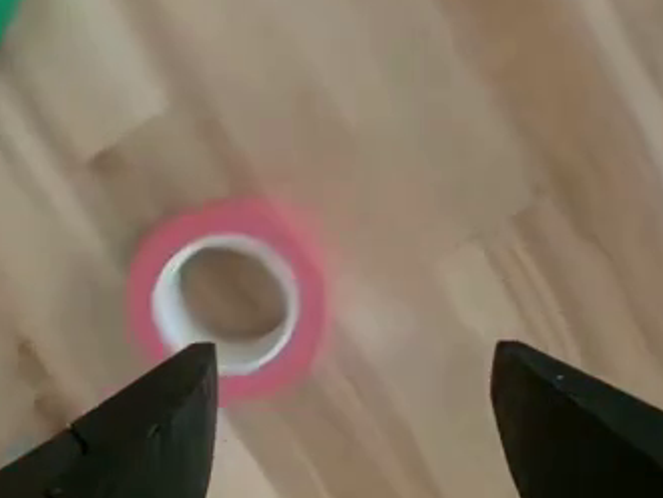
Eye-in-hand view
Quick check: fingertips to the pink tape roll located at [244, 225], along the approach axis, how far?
3.4 inches
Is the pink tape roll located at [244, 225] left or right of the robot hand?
left
